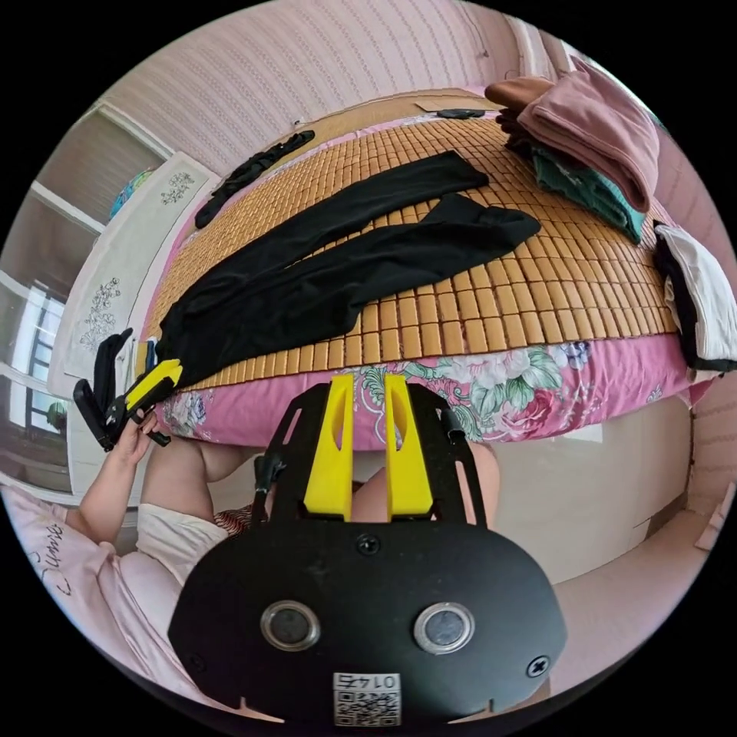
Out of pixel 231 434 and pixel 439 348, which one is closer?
pixel 439 348

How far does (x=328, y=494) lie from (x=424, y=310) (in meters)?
0.21

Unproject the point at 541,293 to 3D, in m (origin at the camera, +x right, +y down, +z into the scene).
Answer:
(0.193, -0.090, 0.184)

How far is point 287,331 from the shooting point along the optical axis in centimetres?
28.9

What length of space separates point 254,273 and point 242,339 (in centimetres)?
15.3

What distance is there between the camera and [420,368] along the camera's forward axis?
221 mm

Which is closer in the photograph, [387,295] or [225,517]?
[387,295]

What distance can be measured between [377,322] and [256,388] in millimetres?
202

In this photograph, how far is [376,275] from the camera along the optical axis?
24.9 cm

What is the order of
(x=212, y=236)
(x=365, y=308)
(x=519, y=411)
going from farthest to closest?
(x=212, y=236)
(x=365, y=308)
(x=519, y=411)

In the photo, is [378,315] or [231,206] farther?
[231,206]

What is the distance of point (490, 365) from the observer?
197mm

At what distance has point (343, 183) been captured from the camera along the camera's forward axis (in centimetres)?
36.2

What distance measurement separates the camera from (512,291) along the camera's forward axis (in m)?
0.20

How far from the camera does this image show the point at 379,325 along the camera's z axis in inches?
9.67

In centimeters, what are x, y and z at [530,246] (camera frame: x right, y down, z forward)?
(20.6, -16.4, 19.7)

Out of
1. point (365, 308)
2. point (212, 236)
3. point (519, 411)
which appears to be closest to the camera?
point (519, 411)

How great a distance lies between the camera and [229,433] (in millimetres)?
323

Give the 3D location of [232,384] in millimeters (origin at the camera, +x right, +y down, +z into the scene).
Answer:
(-231, 17, 319)

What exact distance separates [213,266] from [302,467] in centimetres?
66.4

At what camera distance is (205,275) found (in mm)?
465

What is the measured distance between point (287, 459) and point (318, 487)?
1.7 centimetres

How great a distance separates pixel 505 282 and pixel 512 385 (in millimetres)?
116
